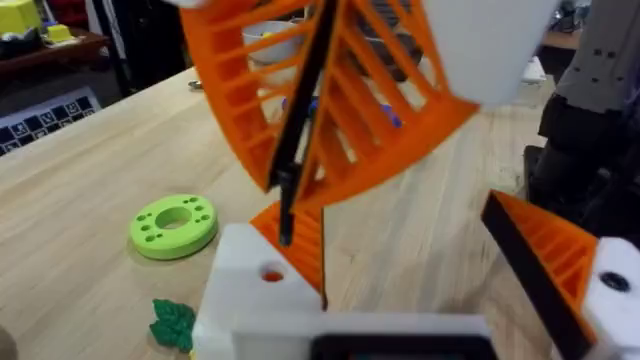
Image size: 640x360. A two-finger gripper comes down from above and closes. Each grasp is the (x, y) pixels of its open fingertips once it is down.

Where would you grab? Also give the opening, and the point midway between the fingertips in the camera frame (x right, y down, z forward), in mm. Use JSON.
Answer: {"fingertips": [[169, 276], [175, 224]], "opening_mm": 75, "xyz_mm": [-150, 68, 380]}

